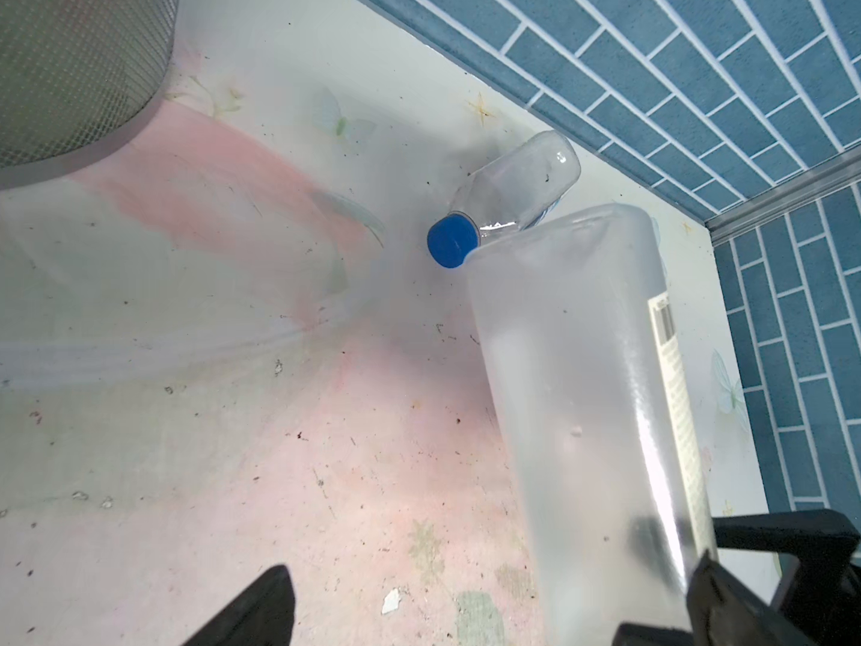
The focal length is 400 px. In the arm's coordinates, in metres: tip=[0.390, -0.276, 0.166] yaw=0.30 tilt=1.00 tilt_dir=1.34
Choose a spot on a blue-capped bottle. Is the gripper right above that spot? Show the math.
Blue-capped bottle: pixel (507, 196)
Going straight down, the gripper lands at: (297, 540)
Offset right in the picture ~ 0.094 m
Offset up in the picture ~ 0.209 m
Picture right, in the arm's axes = (cos(yaw), sin(yaw)) = (cos(0.30), sin(0.30)) = (0.955, 0.296)
Picture up, in the arm's axes = (-sin(yaw), cos(yaw)) = (-0.296, 0.955)
Move = offset right * picture right + offset up * picture up = 0.094 * (0.955, 0.296) + 0.209 * (-0.296, 0.955) = (0.028, 0.227) m
Target = tip + move = (0.390, -0.276) + (0.028, 0.227) = (0.418, -0.049) m
Length of the move = sqrt(0.028**2 + 0.227**2) = 0.229 m
Lined up (within 0.02 m)? 0.229 >= 0.02, so no
